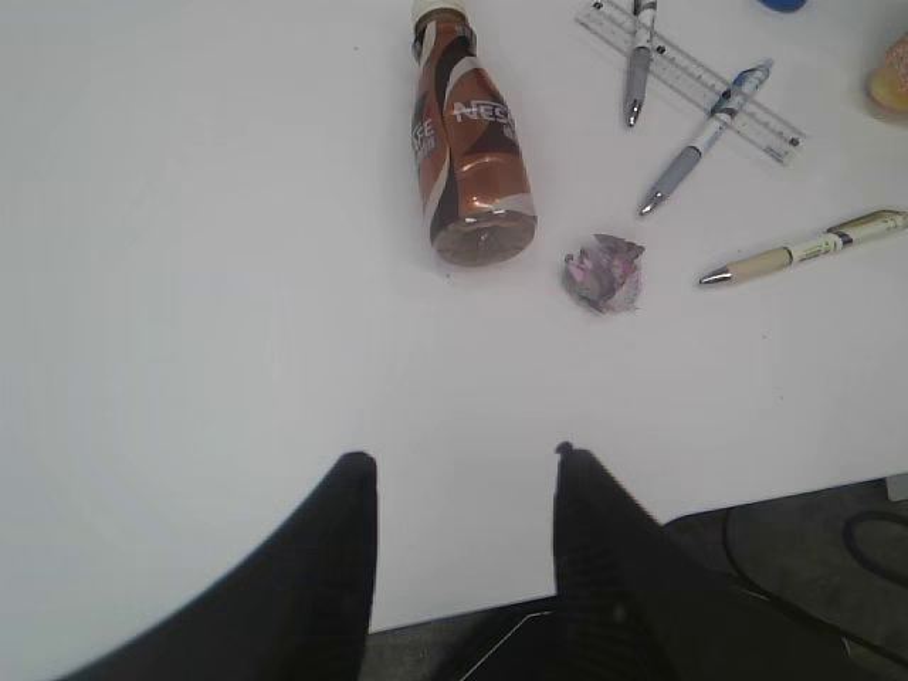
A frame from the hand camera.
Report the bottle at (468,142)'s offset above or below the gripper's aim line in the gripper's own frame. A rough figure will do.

The gripper's vertical error to the bottle at (468,142), expressed in its own frame, is 3 centimetres up.

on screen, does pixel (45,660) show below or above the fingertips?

Pixel (45,660) appears below the fingertips in the image.

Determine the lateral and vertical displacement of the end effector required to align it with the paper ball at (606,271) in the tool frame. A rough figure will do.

You'd move 8 centimetres to the right and 4 centimetres down.

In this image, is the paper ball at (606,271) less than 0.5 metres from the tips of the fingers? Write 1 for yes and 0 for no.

1

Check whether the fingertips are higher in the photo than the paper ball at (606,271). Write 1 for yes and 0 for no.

0.

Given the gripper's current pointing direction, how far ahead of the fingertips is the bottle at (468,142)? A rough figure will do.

Around 26 centimetres to go.

